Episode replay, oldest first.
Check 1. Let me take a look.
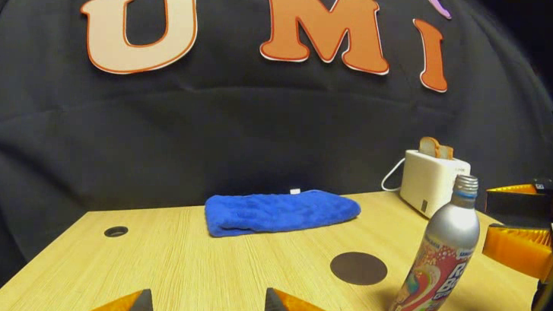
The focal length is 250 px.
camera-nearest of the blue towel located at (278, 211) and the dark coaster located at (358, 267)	the dark coaster
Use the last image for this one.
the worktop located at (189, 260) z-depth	14.1 inches
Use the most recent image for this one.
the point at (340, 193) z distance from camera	27.9 inches
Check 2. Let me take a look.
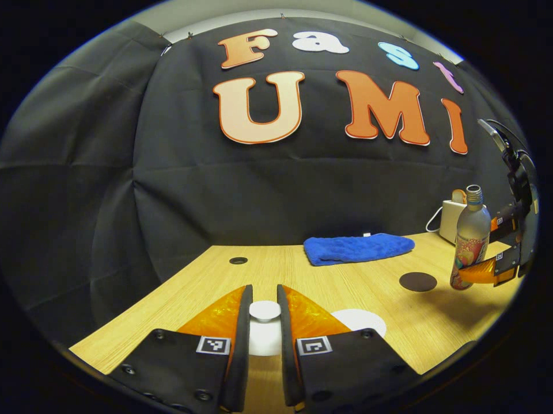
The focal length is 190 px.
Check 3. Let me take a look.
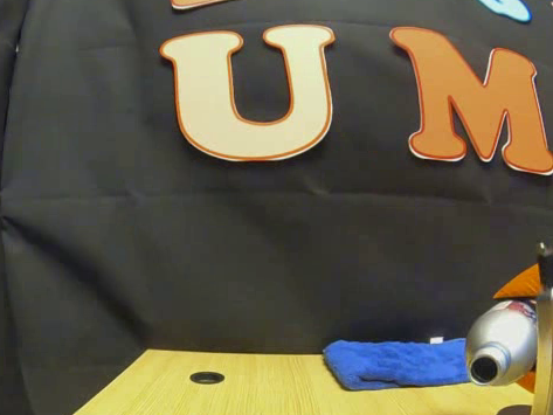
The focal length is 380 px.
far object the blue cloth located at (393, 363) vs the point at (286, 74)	the point at (286, 74)
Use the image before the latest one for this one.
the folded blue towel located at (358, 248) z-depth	20.6 inches
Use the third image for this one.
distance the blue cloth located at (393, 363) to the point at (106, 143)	26.8 inches
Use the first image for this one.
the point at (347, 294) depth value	10.8 inches
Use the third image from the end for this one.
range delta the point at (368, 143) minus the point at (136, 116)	6.0 inches
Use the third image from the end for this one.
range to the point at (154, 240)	16.8 inches
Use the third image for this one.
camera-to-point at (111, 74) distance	26.5 inches
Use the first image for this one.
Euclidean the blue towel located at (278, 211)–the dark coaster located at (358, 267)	9.9 inches
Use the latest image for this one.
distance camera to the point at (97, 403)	15.5 inches
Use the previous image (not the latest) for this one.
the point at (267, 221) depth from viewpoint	25.6 inches
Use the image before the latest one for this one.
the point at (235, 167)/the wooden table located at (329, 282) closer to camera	the wooden table located at (329, 282)
